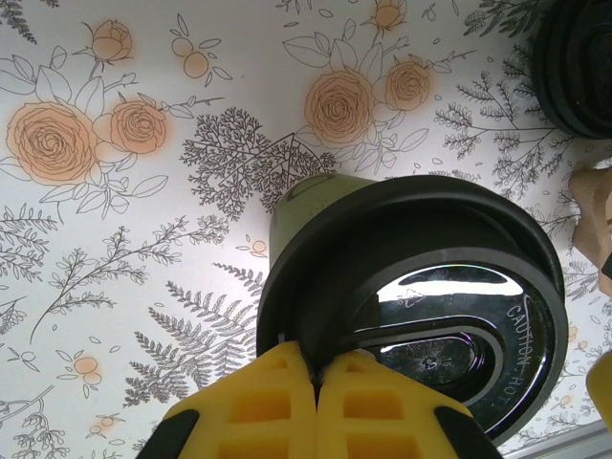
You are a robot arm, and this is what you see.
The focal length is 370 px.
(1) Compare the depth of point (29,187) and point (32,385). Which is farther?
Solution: point (32,385)
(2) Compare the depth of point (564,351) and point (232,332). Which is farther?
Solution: point (232,332)
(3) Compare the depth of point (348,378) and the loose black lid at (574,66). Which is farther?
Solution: the loose black lid at (574,66)
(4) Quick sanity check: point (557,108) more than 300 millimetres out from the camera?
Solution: no
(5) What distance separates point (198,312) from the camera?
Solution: 225 millimetres
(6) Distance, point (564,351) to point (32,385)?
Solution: 267 millimetres
